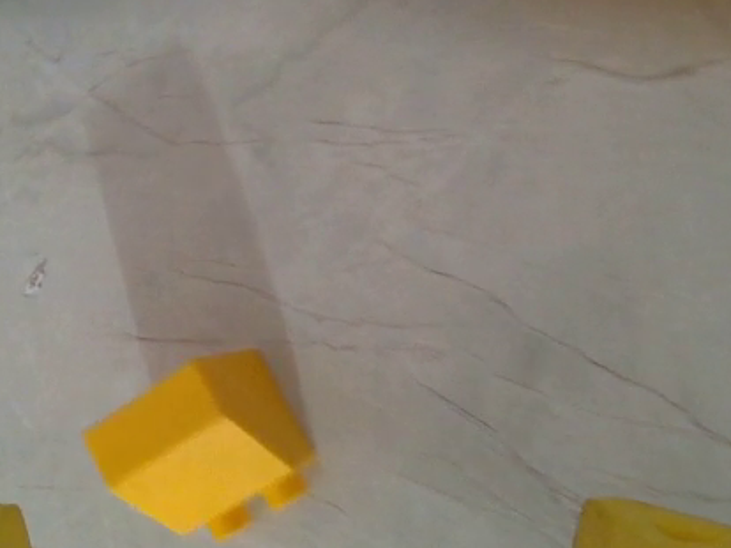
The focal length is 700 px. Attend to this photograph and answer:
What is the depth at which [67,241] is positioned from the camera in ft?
0.578

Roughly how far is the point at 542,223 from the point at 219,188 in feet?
0.245

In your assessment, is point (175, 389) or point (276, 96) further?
point (276, 96)

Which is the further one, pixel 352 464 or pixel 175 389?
pixel 352 464

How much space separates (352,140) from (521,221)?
0.042m

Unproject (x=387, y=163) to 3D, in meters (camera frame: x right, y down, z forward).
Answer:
(0.005, -0.025, 0.156)

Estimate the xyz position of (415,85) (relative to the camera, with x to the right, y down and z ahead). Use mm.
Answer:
(11, -42, 156)

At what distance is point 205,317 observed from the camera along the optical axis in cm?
16.6

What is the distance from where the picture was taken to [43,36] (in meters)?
0.181

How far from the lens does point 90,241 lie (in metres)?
0.175

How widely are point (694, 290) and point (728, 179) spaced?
0.073 feet

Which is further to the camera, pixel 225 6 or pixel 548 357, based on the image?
pixel 225 6

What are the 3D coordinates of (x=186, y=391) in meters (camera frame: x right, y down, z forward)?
(-0.035, 0.023, 0.133)

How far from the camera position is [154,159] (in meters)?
0.171

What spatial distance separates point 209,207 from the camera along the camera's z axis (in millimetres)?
167

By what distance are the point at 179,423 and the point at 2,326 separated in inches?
3.18

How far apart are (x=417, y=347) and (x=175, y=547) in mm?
78

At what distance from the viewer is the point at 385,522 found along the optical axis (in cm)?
15.3

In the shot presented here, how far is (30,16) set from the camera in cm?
18.2

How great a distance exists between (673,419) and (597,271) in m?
0.032

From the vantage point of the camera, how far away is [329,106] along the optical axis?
160mm
